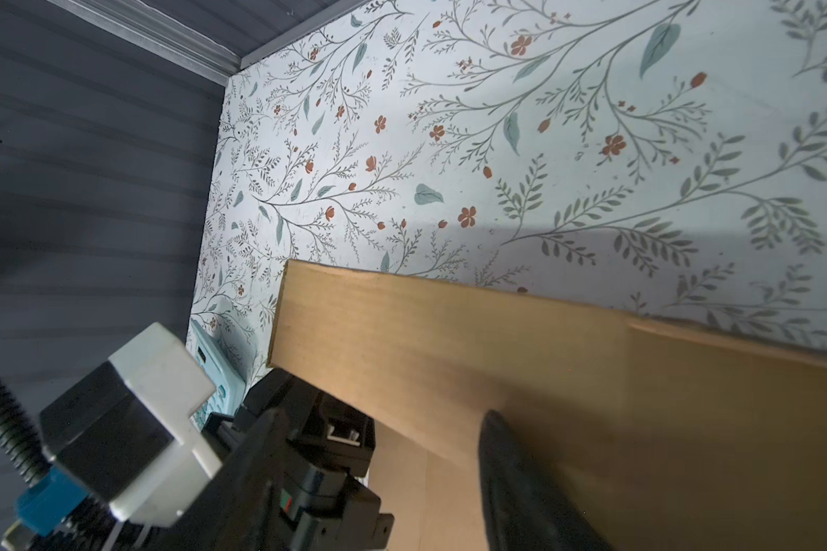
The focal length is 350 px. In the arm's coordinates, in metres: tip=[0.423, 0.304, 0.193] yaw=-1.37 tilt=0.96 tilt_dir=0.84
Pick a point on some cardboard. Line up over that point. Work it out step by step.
Cardboard: at (708, 440)
Spot straight below the gripper: (427, 419)
Offset right in the image: about 0.066 m
Offset up in the image: about 0.005 m (measured in the arm's xy plane; from this camera angle, the point appears below the landing spot)
Image right, in the arm's axes = (cos(yaw), sin(yaw)) = (cos(-1.37), sin(-1.37)) = (0.199, -0.980)
Image up, in the arm's axes = (-sin(yaw), cos(yaw)) = (0.980, 0.199)
Move = offset right * image right + offset up * image up = 0.066 * (0.199, -0.980) + 0.005 * (0.980, 0.199) = (0.018, -0.064) m
New position = tip + move = (0.423, 0.304) + (0.018, -0.064) = (0.441, 0.240) m
Length of the move = sqrt(0.018^2 + (-0.064)^2) = 0.066 m
Lined up to begin with (within 0.02 m)? 0.066 >= 0.02, so no
